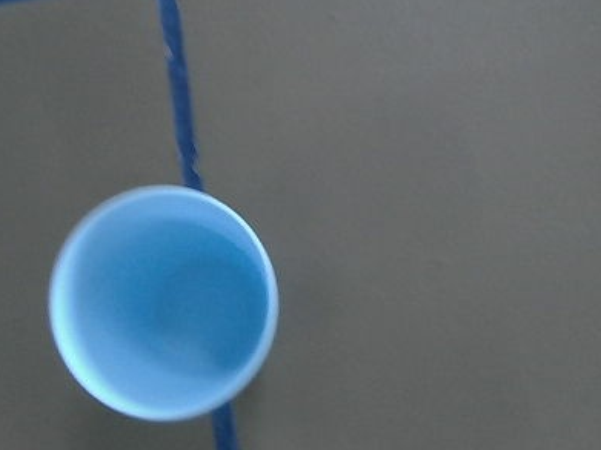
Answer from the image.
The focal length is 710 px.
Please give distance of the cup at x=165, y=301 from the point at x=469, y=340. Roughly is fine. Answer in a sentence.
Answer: The cup at x=165, y=301 and the point at x=469, y=340 are 137 millimeters apart.
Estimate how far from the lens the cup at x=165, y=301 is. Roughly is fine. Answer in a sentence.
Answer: In camera coordinates, the cup at x=165, y=301 has a depth of 320 millimeters.
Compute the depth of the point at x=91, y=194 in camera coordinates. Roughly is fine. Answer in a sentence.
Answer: The z-distance from the camera to the point at x=91, y=194 is 335 millimeters.
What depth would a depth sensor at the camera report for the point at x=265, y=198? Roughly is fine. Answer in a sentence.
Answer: From the lens, the point at x=265, y=198 is about 331 millimeters away.
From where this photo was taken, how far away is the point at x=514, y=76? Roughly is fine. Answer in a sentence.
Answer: The point at x=514, y=76 sits 333 millimeters from the camera.
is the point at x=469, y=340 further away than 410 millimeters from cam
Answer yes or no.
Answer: No.
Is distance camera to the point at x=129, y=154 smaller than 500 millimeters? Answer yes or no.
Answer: Yes.
